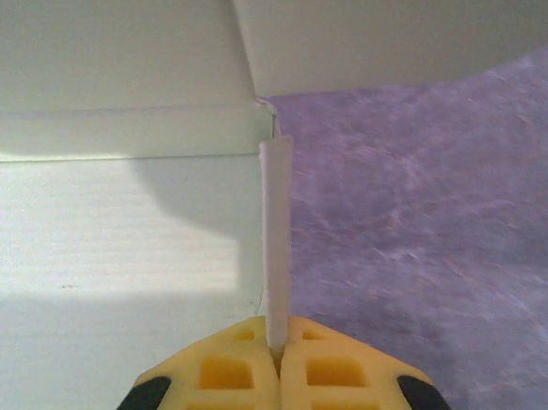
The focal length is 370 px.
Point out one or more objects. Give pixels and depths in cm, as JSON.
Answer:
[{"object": "box", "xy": [108, 219], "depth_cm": 11.5}, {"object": "table", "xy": [428, 219], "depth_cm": 26.1}]

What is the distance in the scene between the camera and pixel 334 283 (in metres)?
0.269

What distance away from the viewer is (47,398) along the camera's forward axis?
119 mm

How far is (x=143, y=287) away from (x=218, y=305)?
24 millimetres

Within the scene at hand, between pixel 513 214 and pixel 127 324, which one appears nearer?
pixel 127 324

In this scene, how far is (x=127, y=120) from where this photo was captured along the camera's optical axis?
108mm

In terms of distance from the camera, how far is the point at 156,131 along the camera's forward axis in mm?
110

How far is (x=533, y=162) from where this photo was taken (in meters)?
0.249

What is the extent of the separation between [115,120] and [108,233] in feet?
0.116

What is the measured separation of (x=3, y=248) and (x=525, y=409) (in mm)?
265

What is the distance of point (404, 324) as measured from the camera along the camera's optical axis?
0.796 feet

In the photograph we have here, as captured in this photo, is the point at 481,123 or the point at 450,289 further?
the point at 481,123

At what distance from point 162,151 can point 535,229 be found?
241mm

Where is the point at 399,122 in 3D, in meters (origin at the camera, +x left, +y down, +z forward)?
(-0.104, -0.068, 0.297)

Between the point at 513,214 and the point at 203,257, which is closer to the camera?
the point at 203,257

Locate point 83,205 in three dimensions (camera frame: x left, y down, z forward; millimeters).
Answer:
(60, 0, 115)

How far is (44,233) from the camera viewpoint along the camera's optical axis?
4.55 inches

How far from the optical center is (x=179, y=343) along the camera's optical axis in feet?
0.383
